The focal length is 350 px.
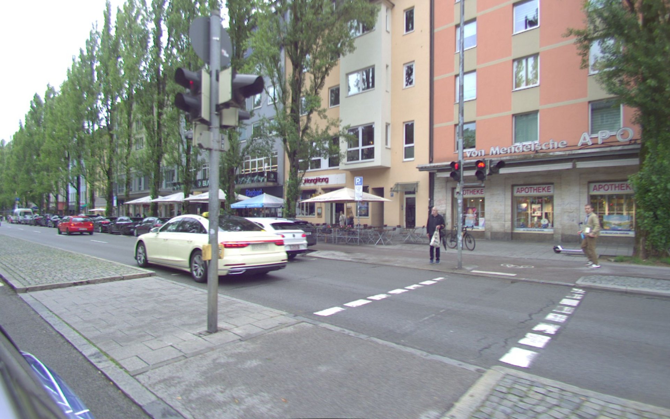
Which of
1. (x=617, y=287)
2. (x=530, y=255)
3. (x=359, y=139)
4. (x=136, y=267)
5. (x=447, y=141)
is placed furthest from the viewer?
(x=359, y=139)

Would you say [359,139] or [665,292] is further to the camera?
[359,139]

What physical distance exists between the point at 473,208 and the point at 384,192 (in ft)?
23.3

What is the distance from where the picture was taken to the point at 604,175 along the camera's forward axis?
15.9 m

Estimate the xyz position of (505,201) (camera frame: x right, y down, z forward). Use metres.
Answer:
(9.43, -0.33, 18.70)

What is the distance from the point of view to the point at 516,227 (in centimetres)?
1875

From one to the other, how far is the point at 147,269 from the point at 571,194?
18.2 metres

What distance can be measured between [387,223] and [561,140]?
437 inches

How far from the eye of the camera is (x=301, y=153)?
21.6 m

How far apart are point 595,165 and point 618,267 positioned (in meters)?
6.89

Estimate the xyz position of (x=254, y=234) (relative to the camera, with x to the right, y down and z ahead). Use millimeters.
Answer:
(-1517, 514, 7015)

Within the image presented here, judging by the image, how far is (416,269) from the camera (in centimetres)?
1036

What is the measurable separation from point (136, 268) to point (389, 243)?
11758 millimetres

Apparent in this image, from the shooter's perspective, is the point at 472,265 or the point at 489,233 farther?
the point at 489,233

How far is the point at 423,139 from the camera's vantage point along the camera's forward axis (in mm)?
22017

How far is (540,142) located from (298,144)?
12.8 metres

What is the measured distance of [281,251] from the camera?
275 inches

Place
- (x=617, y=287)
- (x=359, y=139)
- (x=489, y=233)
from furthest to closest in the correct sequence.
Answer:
(x=359, y=139) → (x=489, y=233) → (x=617, y=287)

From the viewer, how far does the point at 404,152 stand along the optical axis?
908 inches

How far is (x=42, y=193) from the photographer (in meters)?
61.6

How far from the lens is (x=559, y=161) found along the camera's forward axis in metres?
15.9

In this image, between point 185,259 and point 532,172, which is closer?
point 185,259

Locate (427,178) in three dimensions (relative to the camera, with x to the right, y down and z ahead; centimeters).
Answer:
(613, -181, 2177)
